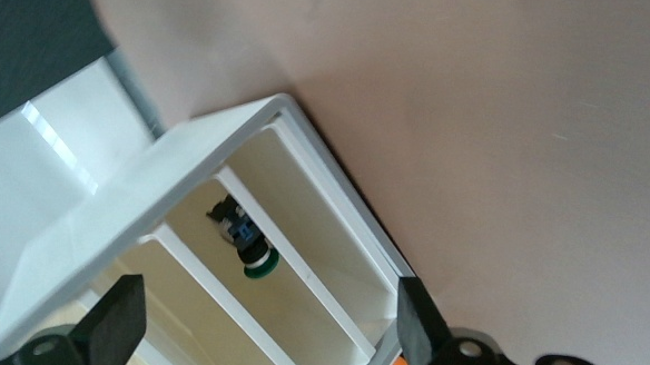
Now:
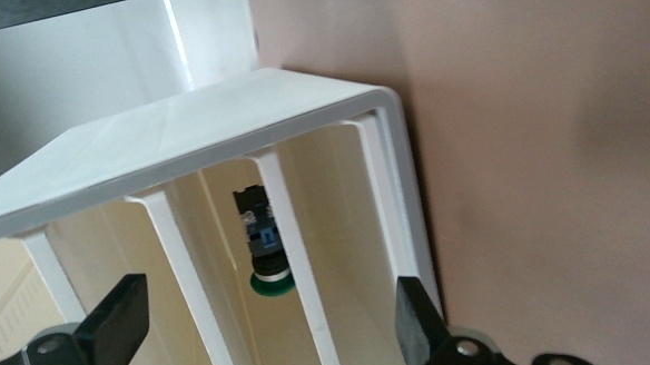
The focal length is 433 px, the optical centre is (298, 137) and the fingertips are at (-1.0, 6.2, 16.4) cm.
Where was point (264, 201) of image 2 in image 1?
[233, 206]
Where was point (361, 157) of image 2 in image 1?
[284, 147]
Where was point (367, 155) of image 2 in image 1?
[288, 143]
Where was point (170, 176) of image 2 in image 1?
[165, 209]
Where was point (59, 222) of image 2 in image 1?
[93, 281]
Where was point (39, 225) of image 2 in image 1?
[84, 285]
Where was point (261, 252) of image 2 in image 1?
[244, 245]
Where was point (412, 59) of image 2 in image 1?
[288, 69]
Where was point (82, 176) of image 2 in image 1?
[96, 240]
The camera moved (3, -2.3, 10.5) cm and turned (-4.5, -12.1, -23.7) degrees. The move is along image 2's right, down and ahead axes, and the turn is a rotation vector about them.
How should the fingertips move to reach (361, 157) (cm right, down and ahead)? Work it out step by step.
Match in image 1: (284, 147)
Lens distortion: small
With the camera's turn undone = (284, 147) rotated by (4.5, 12.1, 23.7) degrees = (378, 126)
Parallax in y = 126 - 157 = -31 px
Pixels from centre = 126 - 137 = -11 px
Depth = (focal length · move down - pixels from centre · move ahead) / parallax = (433 · (-2.3) - (-11) · 10.5) / (-31) = (-995.9 - (-115.5)) / (-31) = -880.4 / (-31) = 28.4 cm
Right of the camera = (x - centre x) · depth / focal length = (361 - 298) · 28.4 / 433 = 4.1 cm
Down from the camera = (y - centre y) · depth / focal length = (157 - 137) · 28.4 / 433 = 1.3 cm
Offset = (right, down, depth) - fingertips = (4.1, 1.3, 28.4) - (-1.0, 6.2, 16.4) = (5.1, -4.9, 12.0) cm
Between the fingers? no
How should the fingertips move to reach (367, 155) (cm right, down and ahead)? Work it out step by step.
Match in image 1: (288, 143)
Lens distortion: small
With the camera's turn undone = (288, 143) rotated by (4.5, 12.1, 23.7) degrees = (383, 124)
Parallax in y = 124 - 155 = -31 px
Pixels from centre = 124 - 137 = -13 px
Depth = (focal length · move down - pixels from centre · move ahead) / parallax = (433 · (-2.3) - (-13) · 10.5) / (-31) = (-995.9 - (-136.5)) / (-31) = -859.4 / (-31) = 27.7 cm
Right of the camera = (x - centre x) · depth / focal length = (367 - 298) · 27.7 / 433 = 4.4 cm
Down from the camera = (y - centre y) · depth / focal length = (155 - 137) · 27.7 / 433 = 1.2 cm
Offset = (right, down, depth) - fingertips = (4.4, 1.2, 27.7) - (-1.0, 6.2, 16.4) = (5.4, -5.0, 11.3) cm
Between the fingers? no
